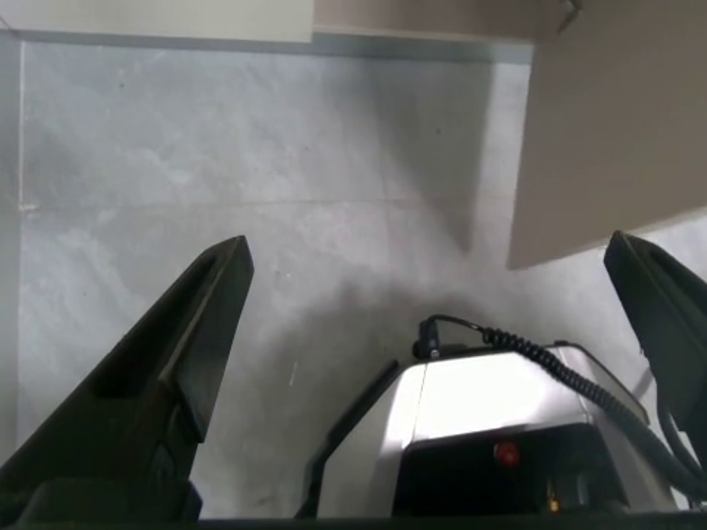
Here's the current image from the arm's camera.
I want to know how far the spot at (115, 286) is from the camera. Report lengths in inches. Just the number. 29.7
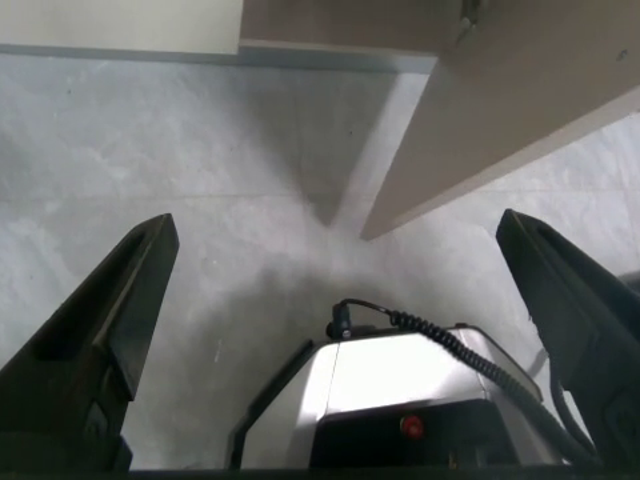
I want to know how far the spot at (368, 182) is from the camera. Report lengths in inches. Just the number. 35.0
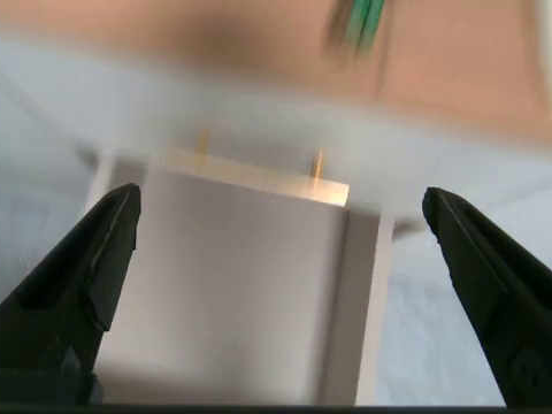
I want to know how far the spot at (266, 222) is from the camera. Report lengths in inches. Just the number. 22.2
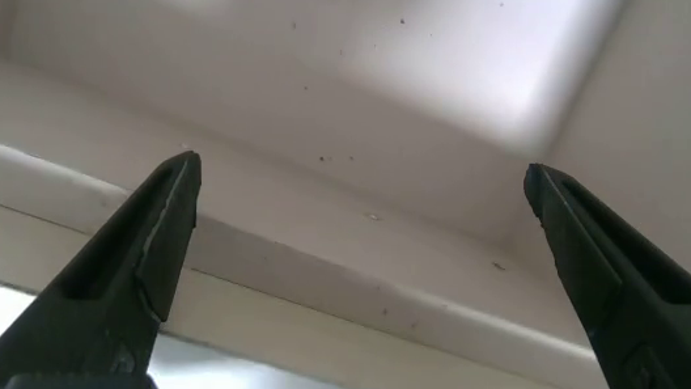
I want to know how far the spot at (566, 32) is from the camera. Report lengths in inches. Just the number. 10.1
